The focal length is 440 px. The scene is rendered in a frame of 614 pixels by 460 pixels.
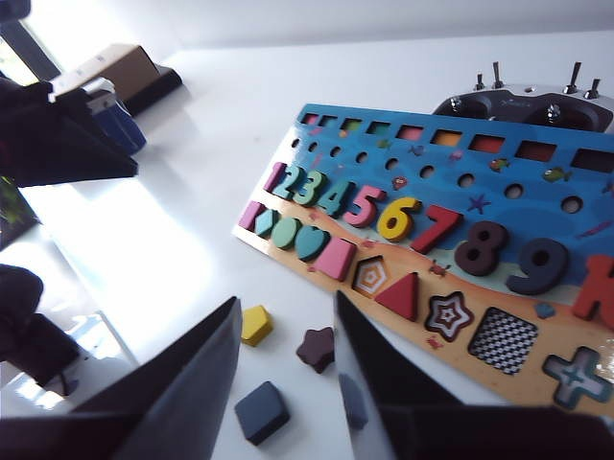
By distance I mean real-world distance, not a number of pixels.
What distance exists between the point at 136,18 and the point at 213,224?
1082 mm

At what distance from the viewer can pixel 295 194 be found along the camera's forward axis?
1.550 ft

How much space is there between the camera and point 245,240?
495mm

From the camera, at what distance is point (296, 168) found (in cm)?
49.0

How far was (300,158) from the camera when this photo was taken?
502 mm

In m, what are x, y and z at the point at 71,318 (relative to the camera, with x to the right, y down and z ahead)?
(-0.294, 0.110, 0.534)

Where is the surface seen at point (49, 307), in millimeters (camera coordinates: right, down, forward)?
(-343, 103, 572)

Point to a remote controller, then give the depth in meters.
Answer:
(523, 103), 0.398 meters

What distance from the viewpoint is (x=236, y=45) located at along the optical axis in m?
1.118

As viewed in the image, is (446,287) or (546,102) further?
(546,102)

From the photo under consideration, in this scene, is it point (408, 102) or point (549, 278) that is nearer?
point (549, 278)

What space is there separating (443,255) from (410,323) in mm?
58

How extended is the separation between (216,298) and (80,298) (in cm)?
22.0

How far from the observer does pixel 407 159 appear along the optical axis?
15.92 inches

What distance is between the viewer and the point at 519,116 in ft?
1.273

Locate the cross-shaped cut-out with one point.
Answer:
(575,375)

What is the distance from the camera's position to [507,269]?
11.75 inches

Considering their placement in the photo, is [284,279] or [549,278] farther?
[284,279]

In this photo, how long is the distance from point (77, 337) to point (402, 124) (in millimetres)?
432
